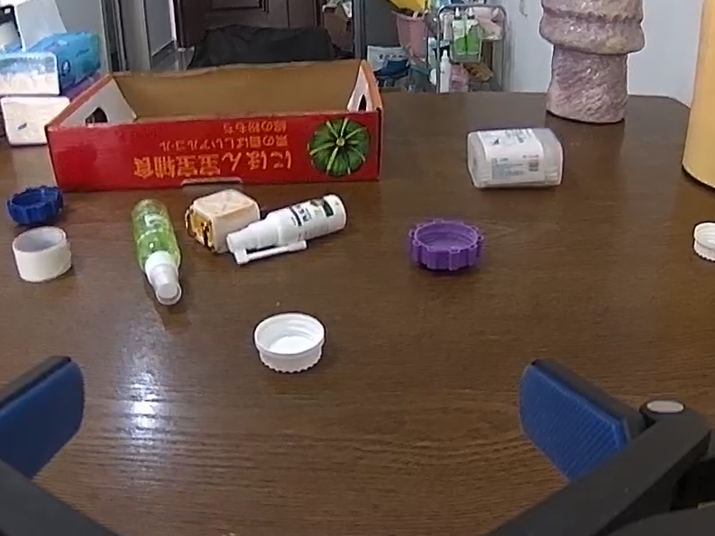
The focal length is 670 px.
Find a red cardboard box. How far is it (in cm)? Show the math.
Pixel: (274, 122)
Endpoints: (46, 135), (380, 119)
Size in pixels = sqrt((380 - 46)**2 + (135 - 119)**2) = 334 px
Real size ~ 32.5 cm
Depth = focal length * real size / size in pixels = 670 * 32.5 / 334 = 65.2 cm
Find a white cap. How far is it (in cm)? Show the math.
Pixel: (289, 341)
Endpoints: (254, 342), (323, 342)
Size in pixels = 323 - 254 = 69 px
Real size ~ 4.2 cm
Depth = focal length * real size / size in pixels = 670 * 4.2 / 69 = 40.8 cm
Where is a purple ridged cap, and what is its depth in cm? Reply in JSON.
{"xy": [444, 244], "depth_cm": 49.7}
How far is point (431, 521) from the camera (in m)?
0.281
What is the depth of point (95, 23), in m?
3.611
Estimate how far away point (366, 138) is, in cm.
62.6
